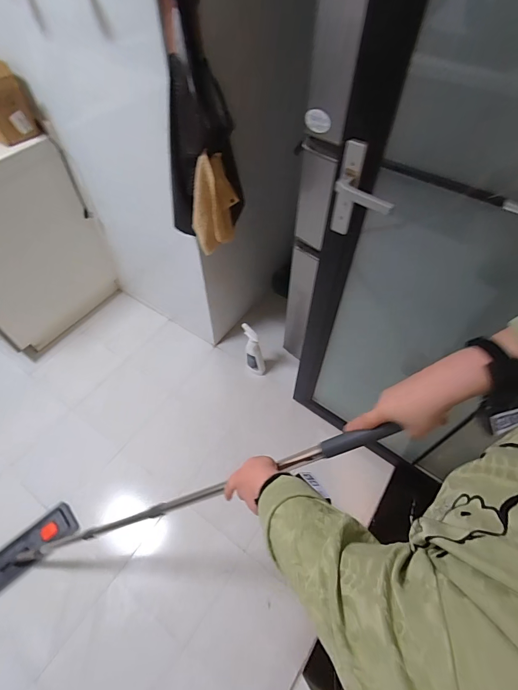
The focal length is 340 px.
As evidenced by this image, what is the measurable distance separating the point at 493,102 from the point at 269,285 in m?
1.276

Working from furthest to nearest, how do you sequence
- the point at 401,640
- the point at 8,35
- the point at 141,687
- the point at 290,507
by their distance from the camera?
the point at 8,35
the point at 141,687
the point at 290,507
the point at 401,640

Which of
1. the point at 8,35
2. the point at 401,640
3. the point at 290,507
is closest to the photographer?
the point at 401,640

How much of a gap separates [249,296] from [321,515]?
147.8cm

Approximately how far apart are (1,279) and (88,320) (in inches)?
17.45

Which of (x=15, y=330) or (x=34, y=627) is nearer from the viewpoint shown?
(x=34, y=627)

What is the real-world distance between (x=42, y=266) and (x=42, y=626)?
1.333 metres

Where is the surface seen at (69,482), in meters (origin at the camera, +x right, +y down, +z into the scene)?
(-0.717, 0.519, 1.277)

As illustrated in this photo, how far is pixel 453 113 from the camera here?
62.95 inches

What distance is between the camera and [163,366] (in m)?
1.543

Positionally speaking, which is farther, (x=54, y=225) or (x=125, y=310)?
(x=125, y=310)

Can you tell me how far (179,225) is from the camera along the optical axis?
105.6cm

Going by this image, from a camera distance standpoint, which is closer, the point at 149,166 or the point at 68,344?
the point at 149,166

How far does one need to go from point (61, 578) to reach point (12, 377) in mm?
901

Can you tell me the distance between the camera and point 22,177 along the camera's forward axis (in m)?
1.186

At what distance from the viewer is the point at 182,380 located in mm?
1509

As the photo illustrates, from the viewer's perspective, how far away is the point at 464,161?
177.0 cm

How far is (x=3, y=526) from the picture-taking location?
1202mm

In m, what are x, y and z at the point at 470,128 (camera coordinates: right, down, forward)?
(0.998, -1.022, 1.652)

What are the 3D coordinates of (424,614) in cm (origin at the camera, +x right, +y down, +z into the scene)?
(8.2, 13.5, 17.2)

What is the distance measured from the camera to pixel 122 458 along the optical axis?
1336 millimetres

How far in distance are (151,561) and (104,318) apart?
1.149m

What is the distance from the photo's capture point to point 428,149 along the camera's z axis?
5.618 feet
